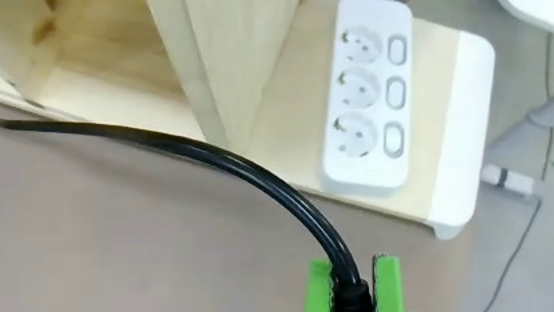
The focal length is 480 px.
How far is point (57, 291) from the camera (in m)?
0.40
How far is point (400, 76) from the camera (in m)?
0.41
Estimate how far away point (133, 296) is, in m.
0.41
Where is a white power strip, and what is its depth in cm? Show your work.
Location: (369, 119)
Endpoints: (329, 92), (410, 99)
Span in pixels = √((410 − 329)² + (99 − 92)²) = 81 px
True span ≈ 6.8 cm
Depth = focal length × true span ÷ span in pixels = 480 × 6.8 ÷ 81 = 40.3 cm
